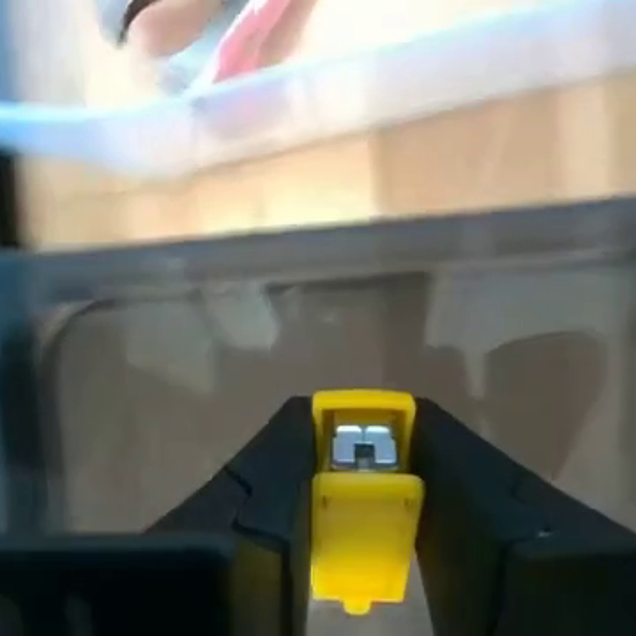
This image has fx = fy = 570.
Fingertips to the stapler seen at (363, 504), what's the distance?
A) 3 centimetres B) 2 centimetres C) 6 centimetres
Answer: A)
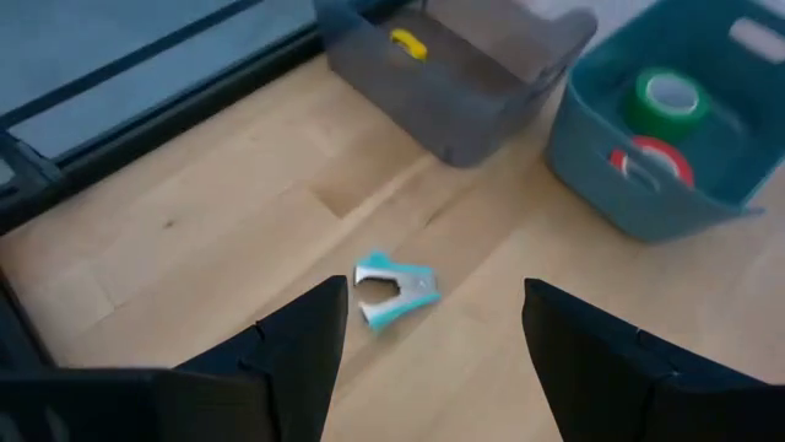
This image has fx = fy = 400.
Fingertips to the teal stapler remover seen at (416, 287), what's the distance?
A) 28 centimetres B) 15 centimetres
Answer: B)
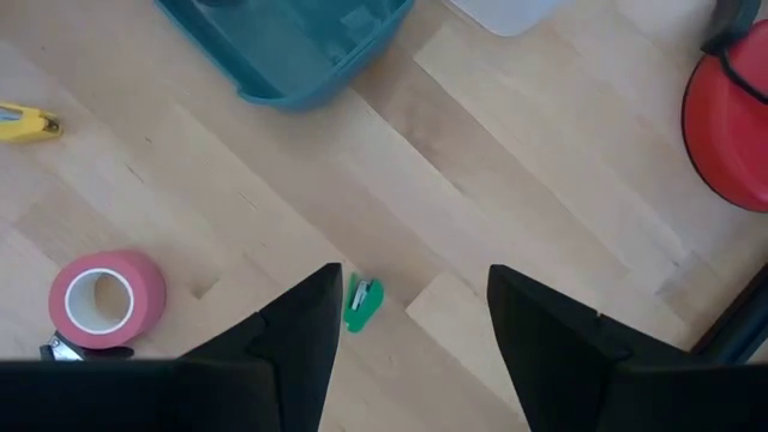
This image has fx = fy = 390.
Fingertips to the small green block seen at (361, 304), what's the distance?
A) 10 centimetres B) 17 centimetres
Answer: B)
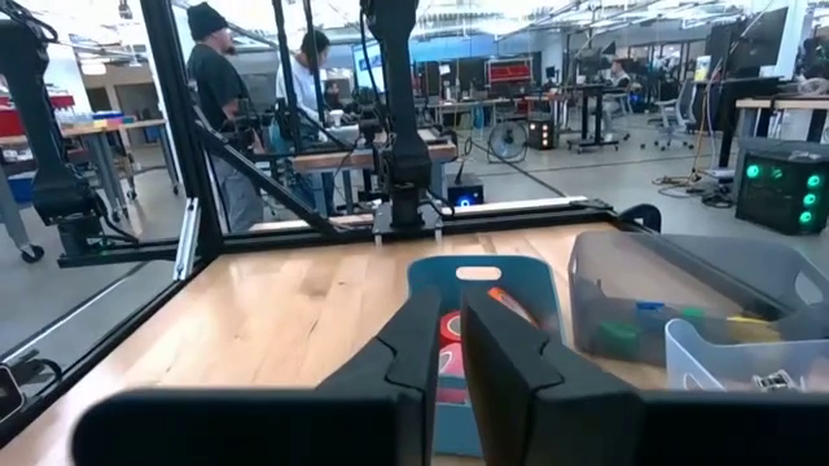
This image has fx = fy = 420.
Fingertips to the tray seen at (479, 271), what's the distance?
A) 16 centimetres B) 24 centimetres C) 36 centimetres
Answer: C)
